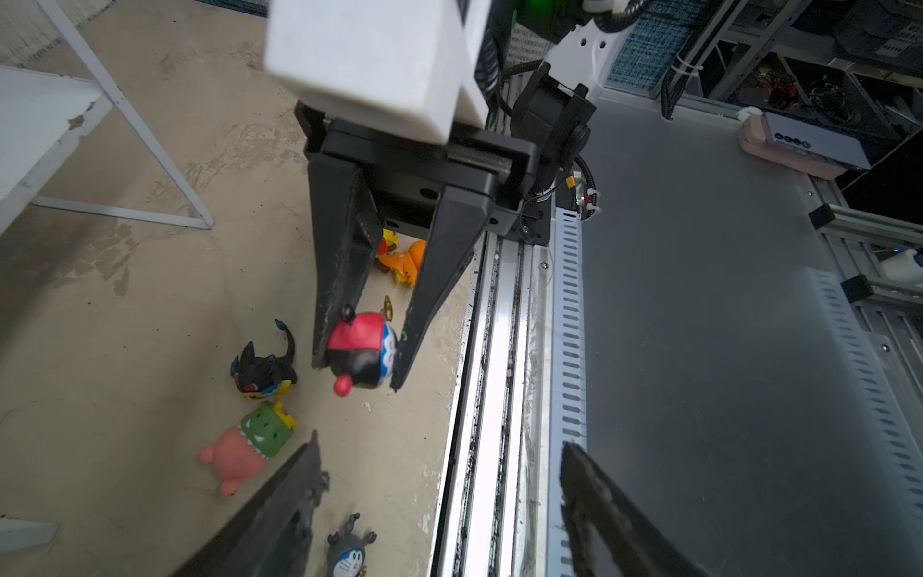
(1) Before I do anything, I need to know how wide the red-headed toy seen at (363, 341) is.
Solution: 2.6 centimeters
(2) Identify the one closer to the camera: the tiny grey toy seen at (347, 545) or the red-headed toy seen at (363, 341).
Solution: the red-headed toy
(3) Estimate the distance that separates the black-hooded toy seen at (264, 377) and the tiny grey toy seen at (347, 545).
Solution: 14.0 centimeters
